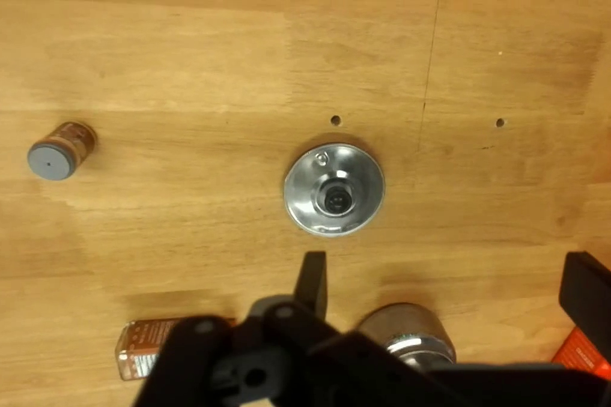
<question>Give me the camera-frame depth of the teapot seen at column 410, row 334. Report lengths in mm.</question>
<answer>460</answer>
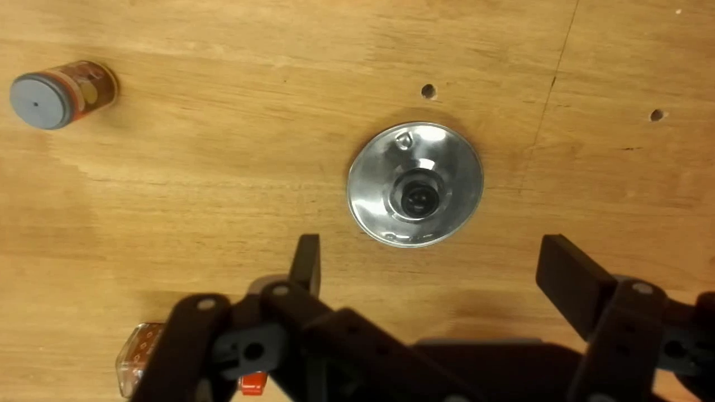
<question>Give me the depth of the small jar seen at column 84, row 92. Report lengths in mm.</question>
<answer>217</answer>
